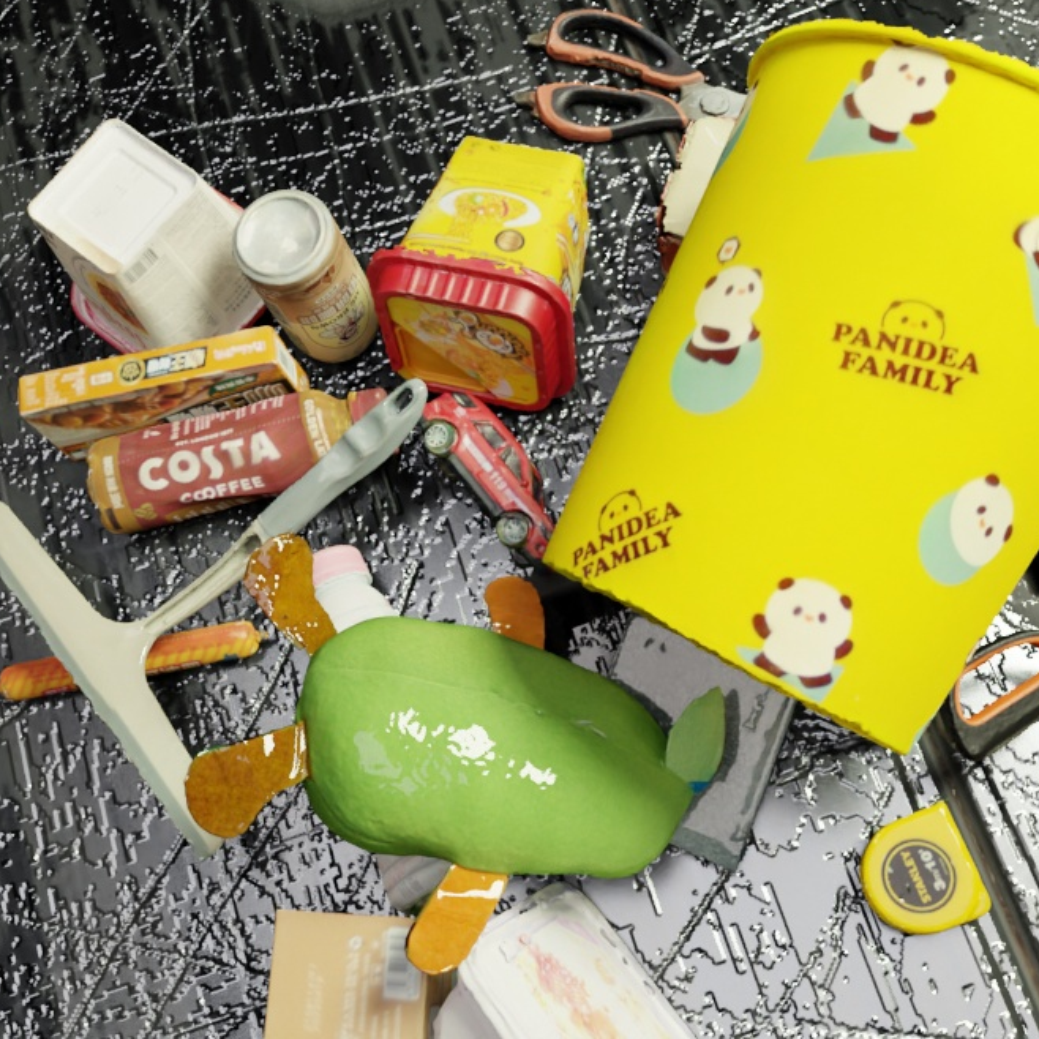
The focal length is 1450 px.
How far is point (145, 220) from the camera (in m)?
0.796
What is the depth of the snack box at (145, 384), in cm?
84.9
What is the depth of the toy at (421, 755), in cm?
68.9
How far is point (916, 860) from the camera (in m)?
0.707
